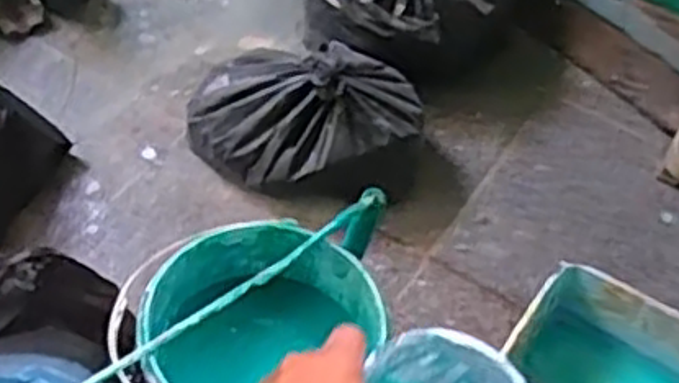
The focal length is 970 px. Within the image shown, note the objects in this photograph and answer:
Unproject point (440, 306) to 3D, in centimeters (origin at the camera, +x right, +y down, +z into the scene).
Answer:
(9.7, 11.1, 94.1)

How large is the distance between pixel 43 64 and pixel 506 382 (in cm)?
71.0

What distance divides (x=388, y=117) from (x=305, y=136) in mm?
86

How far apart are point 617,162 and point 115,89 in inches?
22.36

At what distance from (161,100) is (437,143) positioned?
312mm

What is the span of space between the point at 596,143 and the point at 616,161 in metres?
0.03

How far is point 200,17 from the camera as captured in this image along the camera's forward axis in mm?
1180

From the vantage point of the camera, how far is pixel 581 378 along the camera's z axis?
0.90m

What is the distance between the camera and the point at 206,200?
3.282ft

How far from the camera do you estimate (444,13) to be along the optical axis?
1.06 metres

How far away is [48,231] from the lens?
968mm

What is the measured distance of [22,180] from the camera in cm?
94.0

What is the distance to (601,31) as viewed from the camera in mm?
1211

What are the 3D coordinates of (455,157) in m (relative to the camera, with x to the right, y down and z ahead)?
(0.127, -0.037, 1.068)

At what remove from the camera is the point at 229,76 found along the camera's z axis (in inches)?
40.85

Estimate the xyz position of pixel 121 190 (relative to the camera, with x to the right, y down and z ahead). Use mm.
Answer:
(-225, -1, 997)

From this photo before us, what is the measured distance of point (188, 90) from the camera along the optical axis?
1.10m

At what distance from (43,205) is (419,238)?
38.4cm
